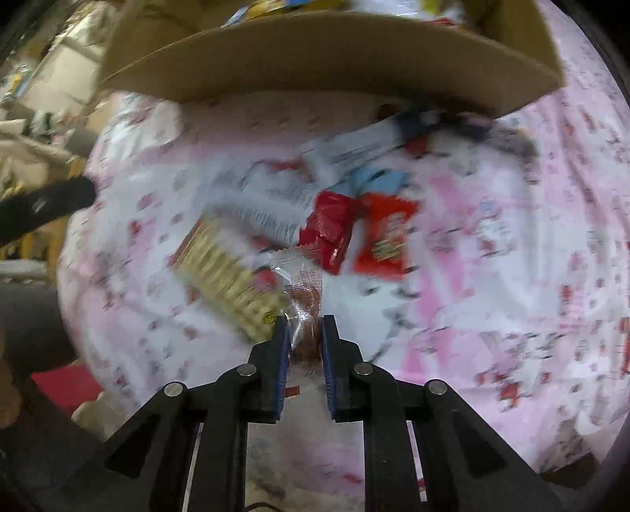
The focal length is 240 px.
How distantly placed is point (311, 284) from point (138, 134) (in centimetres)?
23.9

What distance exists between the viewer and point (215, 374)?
0.135 metres

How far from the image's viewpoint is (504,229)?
0.355ft

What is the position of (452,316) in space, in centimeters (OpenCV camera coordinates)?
(8.0, 3.0, 11.2)

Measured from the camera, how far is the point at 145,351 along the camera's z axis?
5.92 inches

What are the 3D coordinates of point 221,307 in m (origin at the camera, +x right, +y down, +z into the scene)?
(-0.049, 0.027, 0.135)

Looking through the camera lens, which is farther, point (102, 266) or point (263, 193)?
point (102, 266)

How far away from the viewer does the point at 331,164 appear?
13.6 cm

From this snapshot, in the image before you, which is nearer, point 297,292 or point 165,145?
point 297,292

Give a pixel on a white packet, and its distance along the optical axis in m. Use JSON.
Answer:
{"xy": [268, 205], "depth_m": 0.131}

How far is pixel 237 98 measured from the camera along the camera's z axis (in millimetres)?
161

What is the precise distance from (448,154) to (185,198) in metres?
0.184

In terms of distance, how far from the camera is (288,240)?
136 mm

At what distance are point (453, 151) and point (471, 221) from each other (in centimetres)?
4.8

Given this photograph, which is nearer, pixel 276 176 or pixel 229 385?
pixel 229 385

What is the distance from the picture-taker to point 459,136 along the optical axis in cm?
12.2

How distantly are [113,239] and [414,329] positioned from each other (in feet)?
0.822

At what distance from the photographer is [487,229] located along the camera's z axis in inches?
4.40

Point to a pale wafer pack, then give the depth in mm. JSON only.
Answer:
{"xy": [225, 272], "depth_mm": 134}

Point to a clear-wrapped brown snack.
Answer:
(305, 303)
